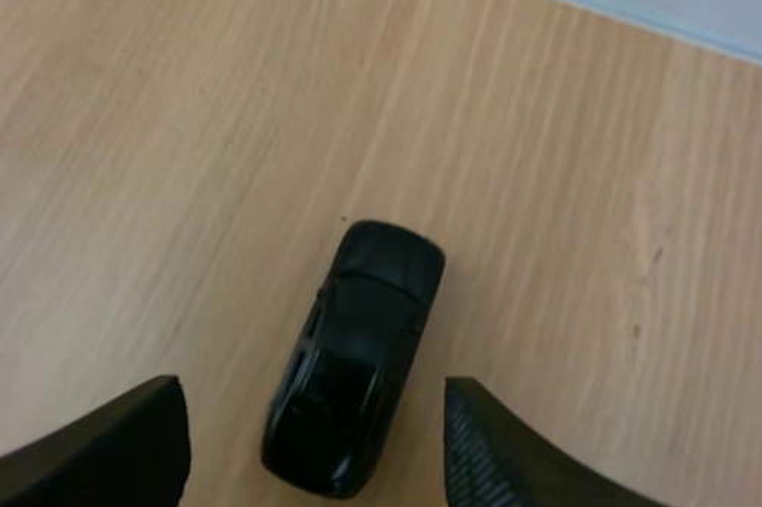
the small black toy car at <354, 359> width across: 3cm
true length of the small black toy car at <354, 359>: 7cm
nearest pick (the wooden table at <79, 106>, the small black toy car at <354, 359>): the small black toy car
